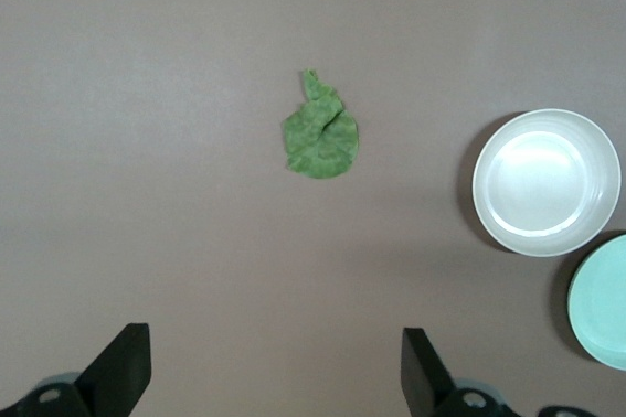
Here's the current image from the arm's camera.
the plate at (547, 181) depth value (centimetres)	58.2
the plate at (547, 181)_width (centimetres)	19.7
